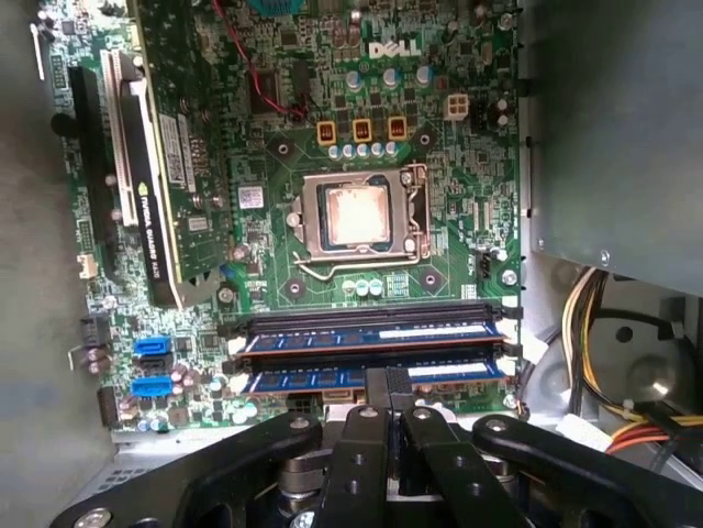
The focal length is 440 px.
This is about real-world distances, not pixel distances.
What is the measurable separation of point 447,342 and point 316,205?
99mm

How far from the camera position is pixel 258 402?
0.252 meters

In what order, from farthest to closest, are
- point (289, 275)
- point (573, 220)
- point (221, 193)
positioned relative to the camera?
point (289, 275)
point (221, 193)
point (573, 220)

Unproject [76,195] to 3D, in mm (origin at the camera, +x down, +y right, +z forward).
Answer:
(-40, -152, 237)

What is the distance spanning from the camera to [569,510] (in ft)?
0.307

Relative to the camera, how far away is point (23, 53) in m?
0.216

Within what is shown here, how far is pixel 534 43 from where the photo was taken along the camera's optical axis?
223 millimetres

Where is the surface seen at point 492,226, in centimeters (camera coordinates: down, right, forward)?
(-2.3, 7.6, 23.5)

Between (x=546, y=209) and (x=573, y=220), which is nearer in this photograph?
(x=573, y=220)

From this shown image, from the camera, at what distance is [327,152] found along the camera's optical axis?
230mm

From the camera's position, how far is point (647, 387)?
0.259 metres

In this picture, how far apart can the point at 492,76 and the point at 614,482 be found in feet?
0.653

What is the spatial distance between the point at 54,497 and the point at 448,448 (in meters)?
0.219

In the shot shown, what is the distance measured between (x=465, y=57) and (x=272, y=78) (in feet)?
0.328

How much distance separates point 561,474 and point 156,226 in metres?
0.155

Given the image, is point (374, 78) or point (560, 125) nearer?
point (560, 125)

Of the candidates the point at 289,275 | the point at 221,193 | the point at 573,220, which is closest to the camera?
the point at 573,220

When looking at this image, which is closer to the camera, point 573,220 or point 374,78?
point 573,220

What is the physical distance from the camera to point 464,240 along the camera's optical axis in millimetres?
237

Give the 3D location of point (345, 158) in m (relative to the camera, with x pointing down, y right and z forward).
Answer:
(-0.058, -0.004, 0.230)

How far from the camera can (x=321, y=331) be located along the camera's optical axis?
23.9 cm

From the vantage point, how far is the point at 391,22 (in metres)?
0.221

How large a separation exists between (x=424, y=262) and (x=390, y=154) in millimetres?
61
